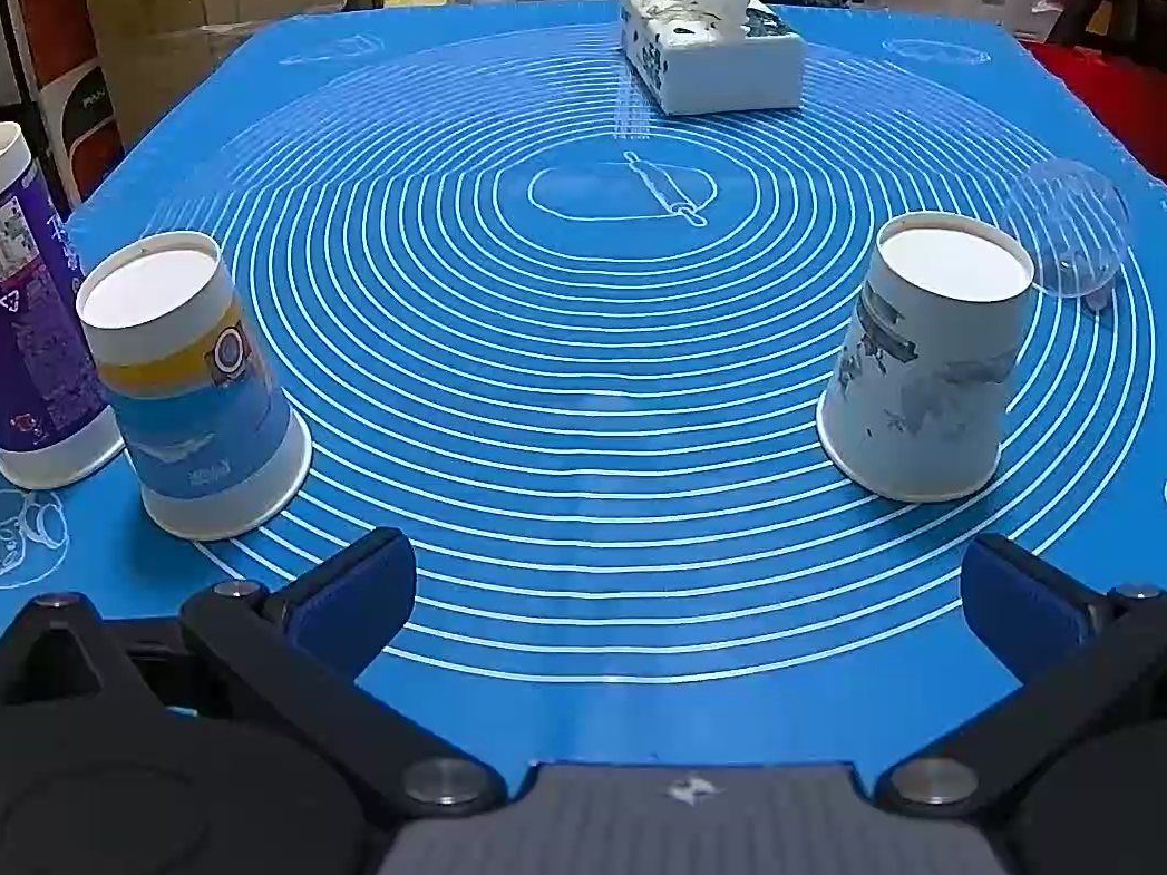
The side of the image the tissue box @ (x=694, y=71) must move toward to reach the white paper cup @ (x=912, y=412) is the right.
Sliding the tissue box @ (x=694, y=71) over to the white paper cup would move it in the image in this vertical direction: down.
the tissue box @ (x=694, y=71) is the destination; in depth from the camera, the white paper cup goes farther
